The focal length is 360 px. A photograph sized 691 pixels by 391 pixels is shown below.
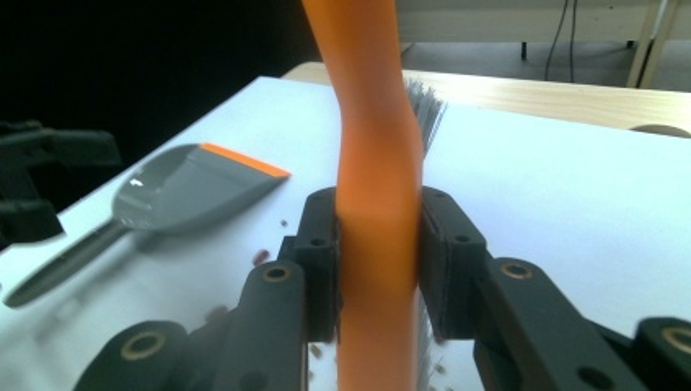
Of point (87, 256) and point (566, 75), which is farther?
point (566, 75)

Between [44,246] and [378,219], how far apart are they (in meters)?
0.494

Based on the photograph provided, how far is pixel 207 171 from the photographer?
430 mm

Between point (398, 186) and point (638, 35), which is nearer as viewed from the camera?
point (398, 186)

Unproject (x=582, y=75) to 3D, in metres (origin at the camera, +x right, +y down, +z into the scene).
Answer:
(0.956, -0.478, 1.413)

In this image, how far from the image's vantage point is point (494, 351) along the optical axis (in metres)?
0.066

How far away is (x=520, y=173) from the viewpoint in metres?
0.297

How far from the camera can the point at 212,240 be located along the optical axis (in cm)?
34.3

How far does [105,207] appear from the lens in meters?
0.443

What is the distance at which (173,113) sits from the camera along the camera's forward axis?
2.871 ft

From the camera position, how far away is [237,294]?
28.6 centimetres

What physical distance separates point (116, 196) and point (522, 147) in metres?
0.413

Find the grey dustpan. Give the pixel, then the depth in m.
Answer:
[183,184], 0.424 m

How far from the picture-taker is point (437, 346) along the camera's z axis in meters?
0.214

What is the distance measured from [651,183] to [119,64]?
3.072 feet

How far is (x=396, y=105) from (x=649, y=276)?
0.222 m

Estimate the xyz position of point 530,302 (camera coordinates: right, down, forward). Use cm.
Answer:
(3.2, 1.8, 6.0)

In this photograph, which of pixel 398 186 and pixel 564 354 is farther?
pixel 398 186
